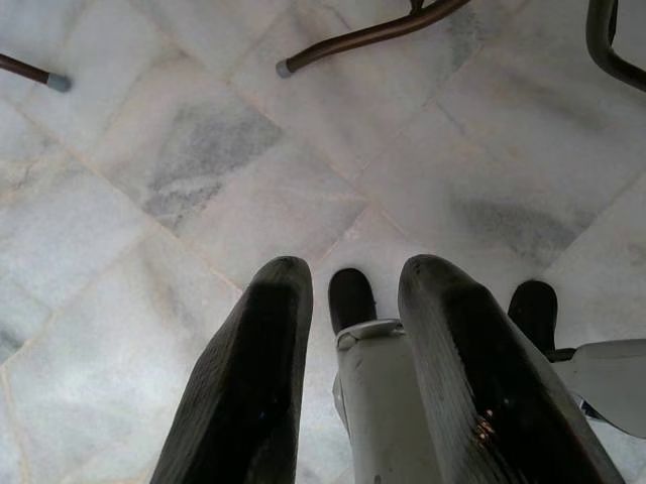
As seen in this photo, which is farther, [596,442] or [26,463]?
[26,463]

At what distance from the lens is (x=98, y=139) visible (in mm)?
699

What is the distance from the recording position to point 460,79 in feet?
2.240

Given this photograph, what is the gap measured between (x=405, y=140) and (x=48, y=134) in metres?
0.612

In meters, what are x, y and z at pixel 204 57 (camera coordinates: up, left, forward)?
(0.315, 0.210, 0.698)

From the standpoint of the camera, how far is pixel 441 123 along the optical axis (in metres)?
0.680

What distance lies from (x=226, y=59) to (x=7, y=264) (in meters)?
0.513

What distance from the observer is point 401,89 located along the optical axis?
685 mm

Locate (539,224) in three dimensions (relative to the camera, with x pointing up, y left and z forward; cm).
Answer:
(2.8, -34.6, 66.4)

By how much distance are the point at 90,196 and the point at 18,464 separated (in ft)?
1.520

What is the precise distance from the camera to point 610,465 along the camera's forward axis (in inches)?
2.38

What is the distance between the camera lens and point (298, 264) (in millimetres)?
100

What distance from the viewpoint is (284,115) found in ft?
2.257

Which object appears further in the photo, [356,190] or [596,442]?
[356,190]

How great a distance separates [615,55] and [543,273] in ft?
1.058

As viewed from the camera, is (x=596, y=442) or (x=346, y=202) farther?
(x=346, y=202)

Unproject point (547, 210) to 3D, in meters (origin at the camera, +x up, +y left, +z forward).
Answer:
(0.051, -0.360, 0.665)

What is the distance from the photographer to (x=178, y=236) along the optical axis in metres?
0.684

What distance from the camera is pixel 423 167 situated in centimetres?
67.7

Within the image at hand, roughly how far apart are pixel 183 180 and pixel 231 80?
0.625 ft

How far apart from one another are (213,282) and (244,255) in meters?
0.069
